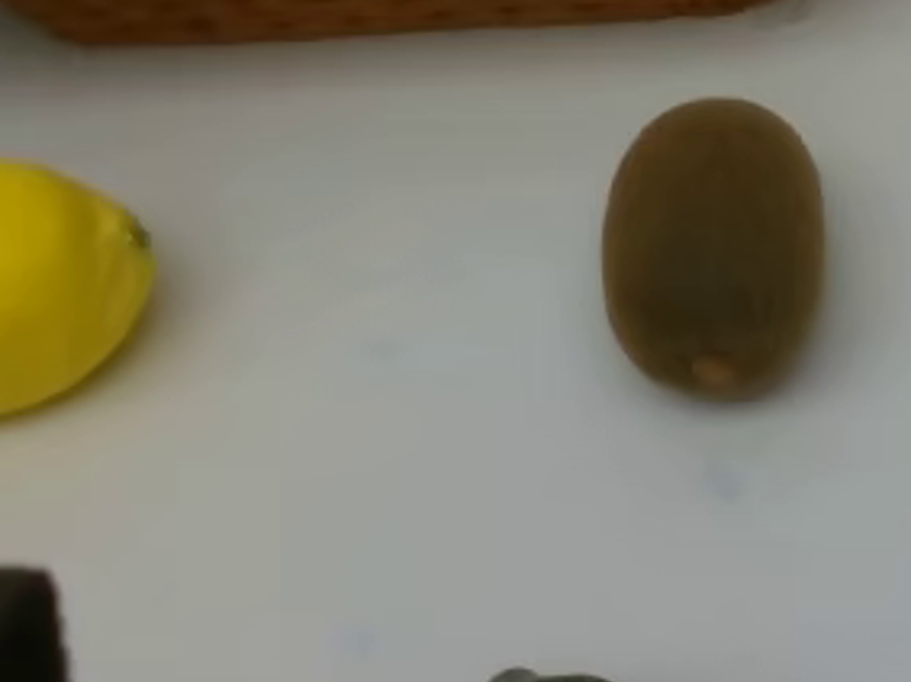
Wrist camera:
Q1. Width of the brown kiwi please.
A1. 5.2 cm

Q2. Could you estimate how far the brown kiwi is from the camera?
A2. 44.4 cm

